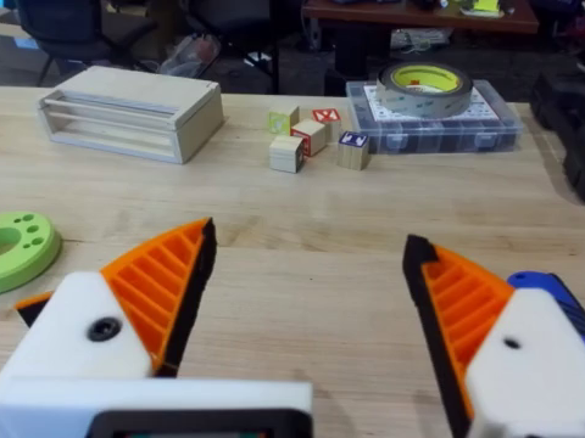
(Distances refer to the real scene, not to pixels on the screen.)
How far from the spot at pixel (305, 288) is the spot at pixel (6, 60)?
3.603 m.

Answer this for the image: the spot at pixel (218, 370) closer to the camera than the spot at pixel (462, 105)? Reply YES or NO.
YES.

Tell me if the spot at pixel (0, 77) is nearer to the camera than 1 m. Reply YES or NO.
NO.

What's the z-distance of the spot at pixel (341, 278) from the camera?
0.377 m.

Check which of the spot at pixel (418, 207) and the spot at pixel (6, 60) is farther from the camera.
The spot at pixel (6, 60).

